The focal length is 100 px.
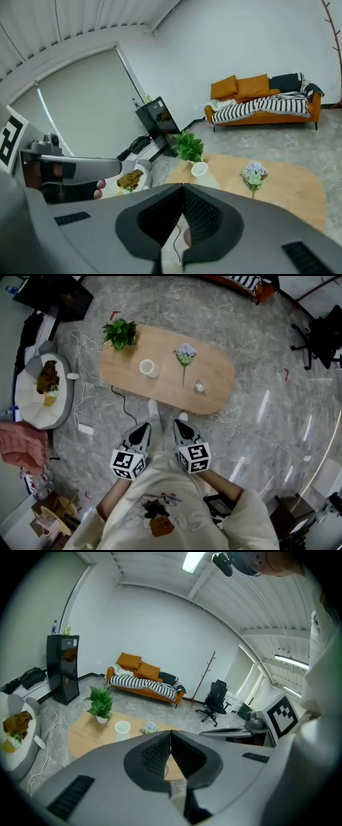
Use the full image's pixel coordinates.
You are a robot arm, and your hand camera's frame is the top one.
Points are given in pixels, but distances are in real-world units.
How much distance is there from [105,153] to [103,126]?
51.2 centimetres

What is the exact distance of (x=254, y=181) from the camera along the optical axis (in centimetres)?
40.9

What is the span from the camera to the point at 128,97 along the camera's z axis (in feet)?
6.808

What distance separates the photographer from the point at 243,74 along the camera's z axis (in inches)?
55.42

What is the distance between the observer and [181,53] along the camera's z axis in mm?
1969

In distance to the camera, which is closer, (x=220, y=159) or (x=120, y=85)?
(x=220, y=159)

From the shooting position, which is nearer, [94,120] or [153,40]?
[94,120]

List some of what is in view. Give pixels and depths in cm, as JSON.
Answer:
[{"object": "white vase", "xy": [199, 169], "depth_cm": 48.1}, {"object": "flower", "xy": [253, 175], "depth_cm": 41.9}]

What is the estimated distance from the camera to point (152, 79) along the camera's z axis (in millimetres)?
2128

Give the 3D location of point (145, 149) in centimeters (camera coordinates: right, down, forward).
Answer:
(-51.5, 24.7, 212.6)

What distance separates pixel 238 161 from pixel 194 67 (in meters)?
2.177

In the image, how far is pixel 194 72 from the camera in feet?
6.735

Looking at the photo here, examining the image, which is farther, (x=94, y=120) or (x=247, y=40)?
(x=94, y=120)

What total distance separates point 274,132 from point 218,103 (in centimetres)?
107.1

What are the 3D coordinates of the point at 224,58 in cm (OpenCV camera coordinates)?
(94.2, -143.1, 145.7)

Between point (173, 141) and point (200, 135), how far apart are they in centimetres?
62.9

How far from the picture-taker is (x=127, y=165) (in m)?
1.745

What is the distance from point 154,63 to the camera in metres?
2.117
